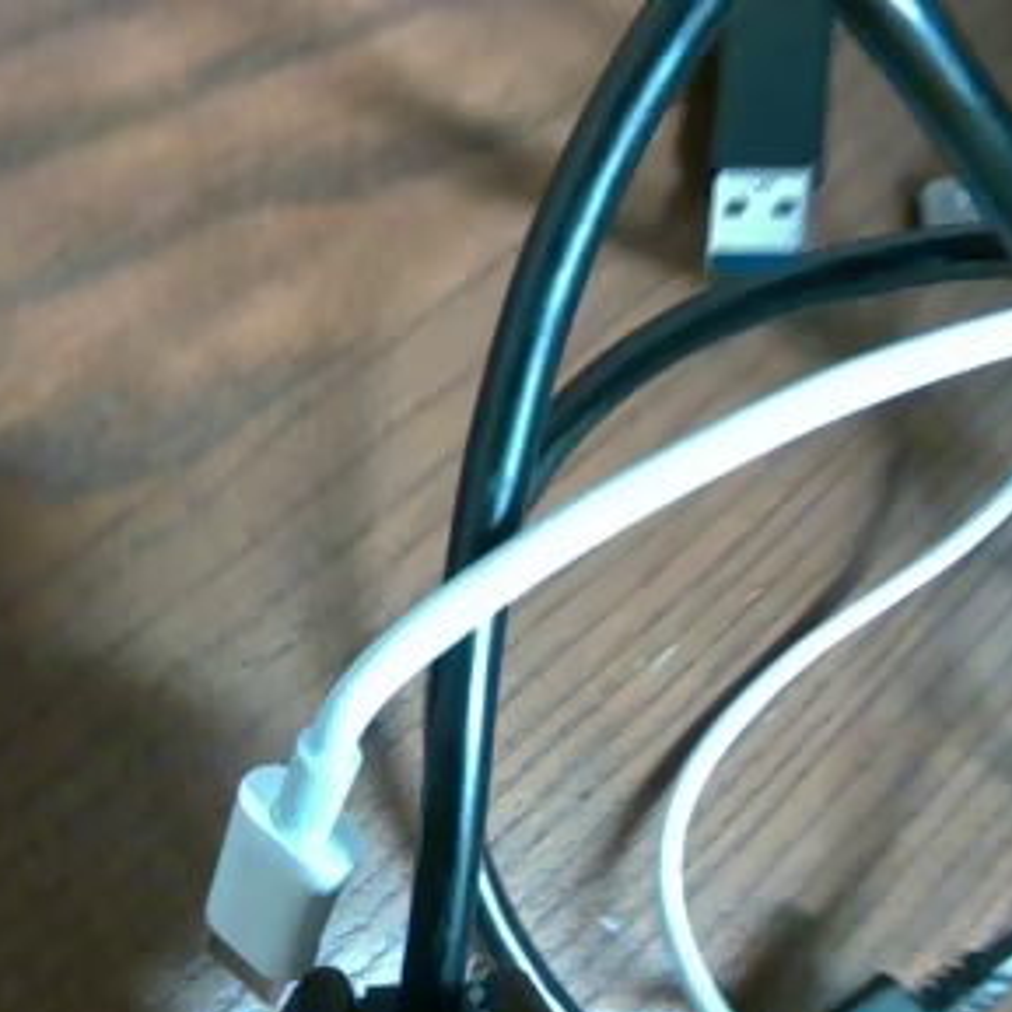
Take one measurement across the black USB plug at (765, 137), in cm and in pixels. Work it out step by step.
True size ~ 1.4 cm
Endpoints: (712, 135), (824, 141)
Size in the image = sqrt((824 - 712)**2 + (141 - 135)**2) = 112 px
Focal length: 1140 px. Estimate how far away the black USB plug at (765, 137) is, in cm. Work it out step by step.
Distance = focal length * true size / size in the image = 1140 * 1.4 / 112 = 14.2 cm
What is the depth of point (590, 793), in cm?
13.7
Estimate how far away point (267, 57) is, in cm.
13.1
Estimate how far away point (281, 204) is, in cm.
13.0
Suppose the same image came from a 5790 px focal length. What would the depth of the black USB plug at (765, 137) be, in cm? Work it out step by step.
Distance = focal length * true size / size in the image = 5790 * 1.4 / 112 = 72.4 cm
